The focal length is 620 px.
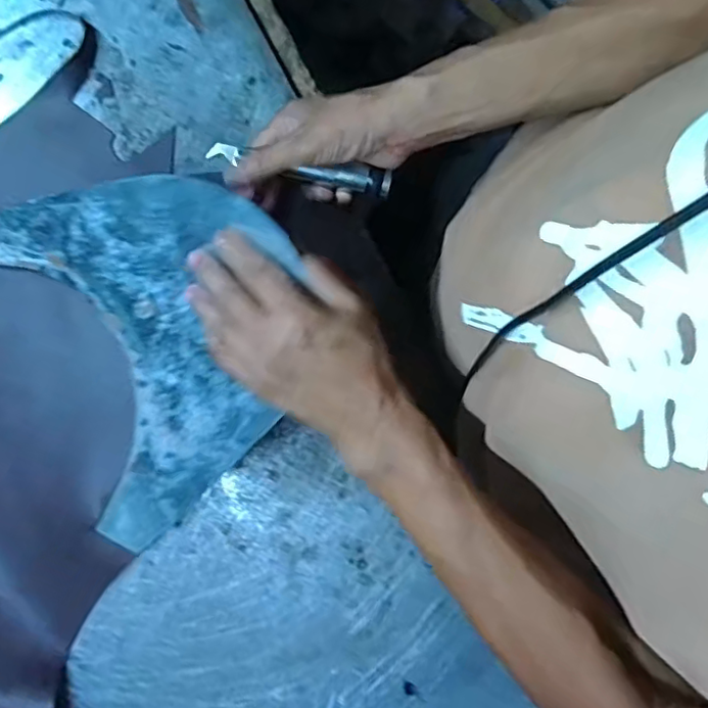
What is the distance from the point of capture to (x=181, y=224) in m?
0.408

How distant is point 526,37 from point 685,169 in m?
0.187

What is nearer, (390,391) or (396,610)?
(390,391)

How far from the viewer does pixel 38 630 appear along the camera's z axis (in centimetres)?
49.4

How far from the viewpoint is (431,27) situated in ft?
4.734

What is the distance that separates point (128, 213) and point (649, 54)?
1.142 ft

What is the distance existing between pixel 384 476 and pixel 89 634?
1.007 feet

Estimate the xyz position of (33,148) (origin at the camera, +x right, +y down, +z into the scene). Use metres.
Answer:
(-0.286, -0.183, 0.507)

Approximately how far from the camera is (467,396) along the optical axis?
426 mm

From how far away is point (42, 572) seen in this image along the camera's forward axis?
49.6 cm

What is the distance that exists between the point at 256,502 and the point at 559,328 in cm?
30.1

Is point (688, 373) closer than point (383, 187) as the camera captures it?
Yes

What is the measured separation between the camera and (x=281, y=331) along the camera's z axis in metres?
0.361

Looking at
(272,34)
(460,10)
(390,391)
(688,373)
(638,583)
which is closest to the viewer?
(688,373)

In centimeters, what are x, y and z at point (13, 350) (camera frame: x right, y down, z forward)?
(-28.9, -0.2, 49.8)

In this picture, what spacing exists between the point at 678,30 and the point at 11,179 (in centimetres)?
50.9

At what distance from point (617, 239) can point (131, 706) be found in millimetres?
494

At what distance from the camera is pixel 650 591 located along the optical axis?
0.994ft

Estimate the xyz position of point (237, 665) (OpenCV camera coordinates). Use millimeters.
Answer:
(-96, 244, 516)

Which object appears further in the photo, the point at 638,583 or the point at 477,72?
the point at 477,72

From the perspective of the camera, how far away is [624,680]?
1.168ft

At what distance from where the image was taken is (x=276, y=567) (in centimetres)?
51.9

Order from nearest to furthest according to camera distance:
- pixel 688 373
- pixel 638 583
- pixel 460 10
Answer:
pixel 688 373 < pixel 638 583 < pixel 460 10
